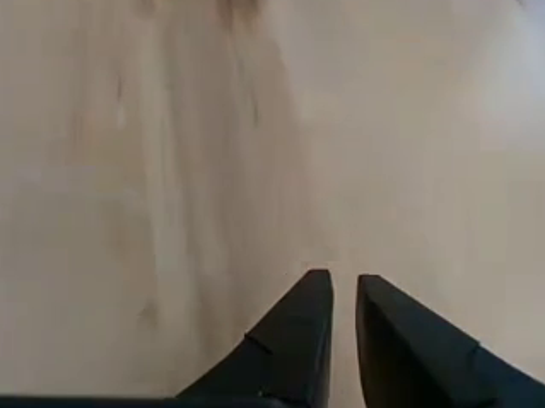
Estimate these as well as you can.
relative depth the surface at x=544, y=309 wrt the surface at x=24, y=176 = 41 mm
sensor-to-surface at x=226, y=23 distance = 175 mm
camera depth of the surface at x=101, y=296 = 116 mm
the surface at x=164, y=338 depth (from camera) = 116 mm
the surface at x=180, y=193 observed depth = 136 mm
